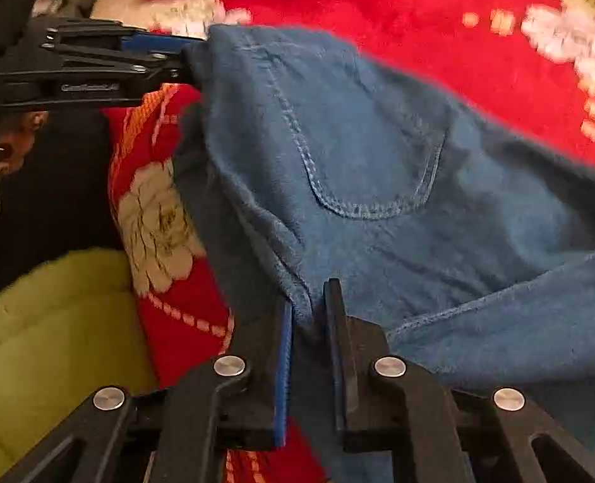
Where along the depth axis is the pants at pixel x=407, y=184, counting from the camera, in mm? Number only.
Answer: 146
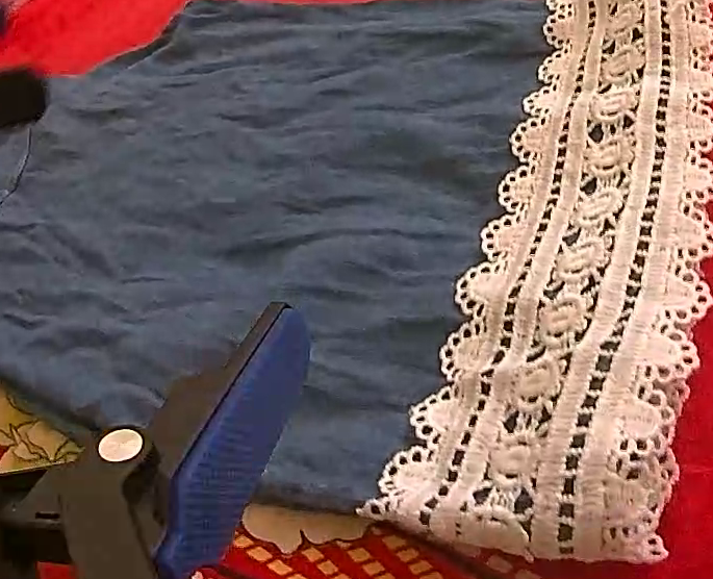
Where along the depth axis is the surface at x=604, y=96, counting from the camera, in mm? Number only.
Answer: 181
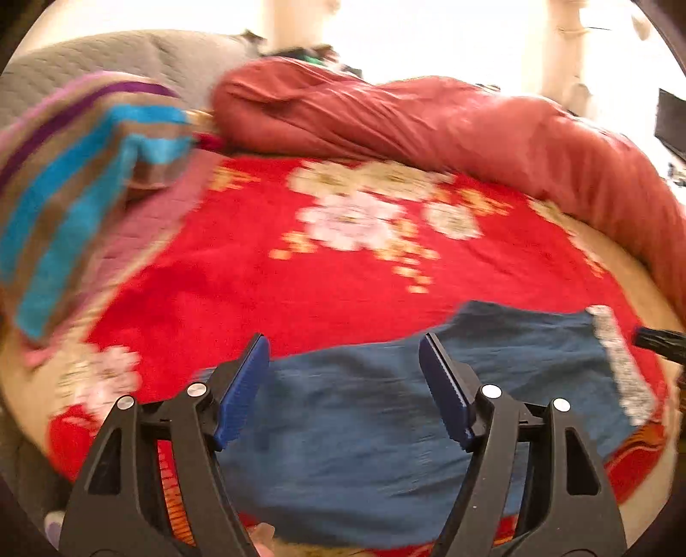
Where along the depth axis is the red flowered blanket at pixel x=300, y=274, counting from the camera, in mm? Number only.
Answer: 323
